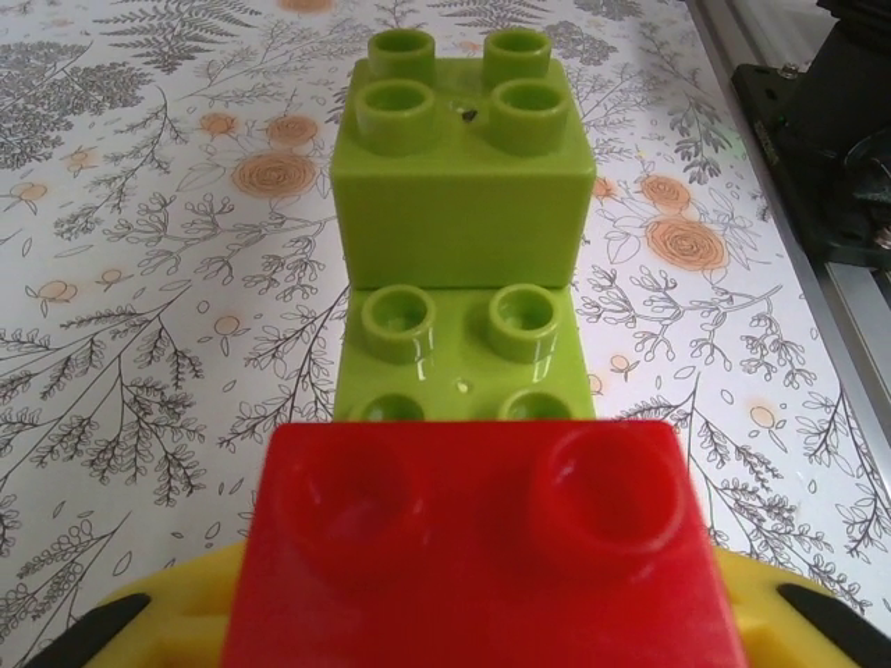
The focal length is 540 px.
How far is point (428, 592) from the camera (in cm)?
4.6
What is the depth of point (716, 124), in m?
0.34
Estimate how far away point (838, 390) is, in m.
0.21
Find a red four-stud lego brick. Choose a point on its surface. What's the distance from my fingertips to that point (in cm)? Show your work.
Where the fingertips would meet: at (460, 533), depth ≈ 9.4 cm
Red four-stud lego brick: at (412, 543), depth ≈ 4.7 cm
Forward = object depth - fingertip depth = 4.7 - 9.4 = -4.7 cm
Right of the fingertips ≈ -0.5 cm
Down from the fingertips ≈ -1.6 cm
Straight-line distance = √(forward² + right² + down²) = √((-4.7)² + (-0.5)² + (-1.6)²) = 5.0 cm
